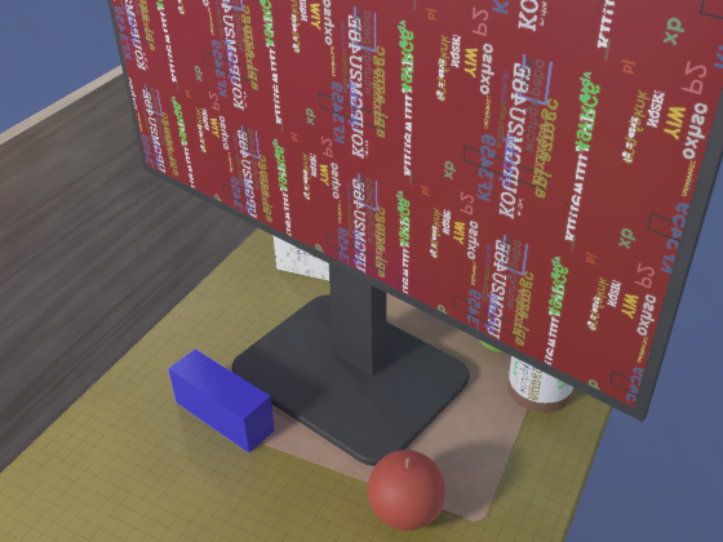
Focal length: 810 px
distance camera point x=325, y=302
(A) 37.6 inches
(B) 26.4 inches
(A) 37.6 inches
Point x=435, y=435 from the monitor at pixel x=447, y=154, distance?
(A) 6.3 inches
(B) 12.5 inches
(B) 12.5 inches
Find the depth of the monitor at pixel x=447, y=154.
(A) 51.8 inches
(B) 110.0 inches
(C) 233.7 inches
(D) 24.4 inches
(D) 24.4 inches
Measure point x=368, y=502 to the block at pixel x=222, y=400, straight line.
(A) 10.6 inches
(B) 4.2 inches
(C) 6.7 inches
(C) 6.7 inches
